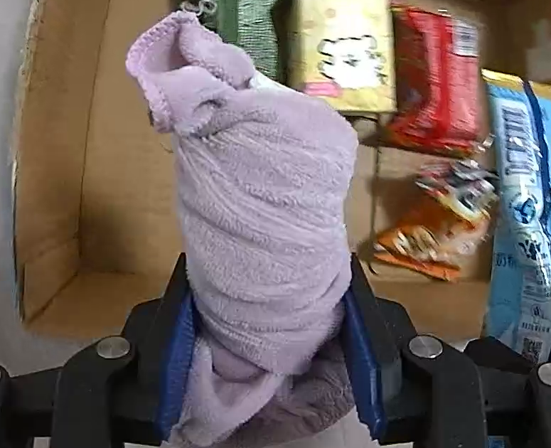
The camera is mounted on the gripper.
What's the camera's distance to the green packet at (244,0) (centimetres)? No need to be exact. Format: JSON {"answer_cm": 24}
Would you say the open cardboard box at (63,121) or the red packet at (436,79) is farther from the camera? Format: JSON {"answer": "red packet"}
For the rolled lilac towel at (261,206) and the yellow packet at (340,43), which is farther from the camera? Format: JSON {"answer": "yellow packet"}
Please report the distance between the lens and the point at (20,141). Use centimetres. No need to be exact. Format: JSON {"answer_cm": 16}
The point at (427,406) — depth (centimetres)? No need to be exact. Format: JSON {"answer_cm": 7}
